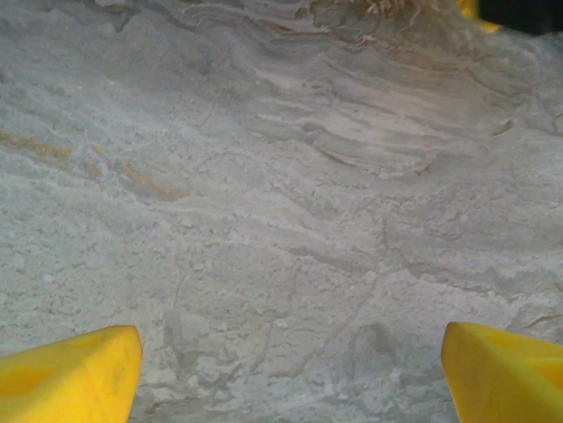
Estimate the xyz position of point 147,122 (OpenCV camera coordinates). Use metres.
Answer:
(-0.065, -0.043, 0.173)

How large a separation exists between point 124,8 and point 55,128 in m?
0.072

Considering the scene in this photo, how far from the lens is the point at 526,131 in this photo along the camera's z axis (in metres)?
0.252

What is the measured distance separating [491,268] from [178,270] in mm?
188

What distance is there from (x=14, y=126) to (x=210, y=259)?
10.4cm

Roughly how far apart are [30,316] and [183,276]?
0.204 feet

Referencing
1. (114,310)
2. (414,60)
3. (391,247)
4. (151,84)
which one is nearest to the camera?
(114,310)

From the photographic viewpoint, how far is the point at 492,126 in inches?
9.57

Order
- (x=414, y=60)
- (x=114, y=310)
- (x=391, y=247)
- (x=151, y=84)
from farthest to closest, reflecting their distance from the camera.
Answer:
1. (x=414, y=60)
2. (x=391, y=247)
3. (x=151, y=84)
4. (x=114, y=310)

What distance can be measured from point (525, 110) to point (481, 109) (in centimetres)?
4.3

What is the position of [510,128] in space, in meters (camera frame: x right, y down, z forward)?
(0.163, -0.059, 0.248)

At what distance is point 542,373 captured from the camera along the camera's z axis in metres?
0.068

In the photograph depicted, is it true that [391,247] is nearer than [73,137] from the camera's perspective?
No

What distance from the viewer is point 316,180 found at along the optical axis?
19.5 centimetres

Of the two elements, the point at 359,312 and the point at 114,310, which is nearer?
the point at 114,310

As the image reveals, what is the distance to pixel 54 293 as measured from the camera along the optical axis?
149 millimetres

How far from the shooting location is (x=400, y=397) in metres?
0.187

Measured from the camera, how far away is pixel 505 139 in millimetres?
244

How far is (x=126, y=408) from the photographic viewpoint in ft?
0.285

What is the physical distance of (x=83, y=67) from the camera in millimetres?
168

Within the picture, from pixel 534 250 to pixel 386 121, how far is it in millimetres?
135

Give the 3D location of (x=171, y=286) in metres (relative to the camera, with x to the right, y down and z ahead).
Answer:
(-0.050, 0.034, 0.163)

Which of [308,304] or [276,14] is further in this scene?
[276,14]
